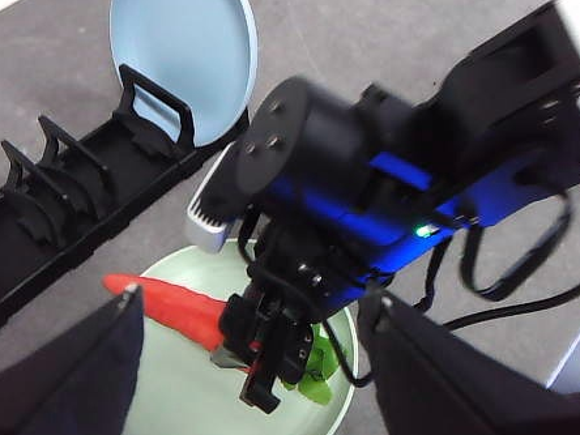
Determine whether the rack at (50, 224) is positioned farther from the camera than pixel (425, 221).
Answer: yep
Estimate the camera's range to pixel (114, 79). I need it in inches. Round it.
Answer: 27 in
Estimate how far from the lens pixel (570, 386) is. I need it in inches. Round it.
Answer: 49 in
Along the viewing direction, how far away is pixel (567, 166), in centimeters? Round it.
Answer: 25 cm
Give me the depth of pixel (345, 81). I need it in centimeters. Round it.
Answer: 66 cm
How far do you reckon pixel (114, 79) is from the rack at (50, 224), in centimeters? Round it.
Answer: 22 cm
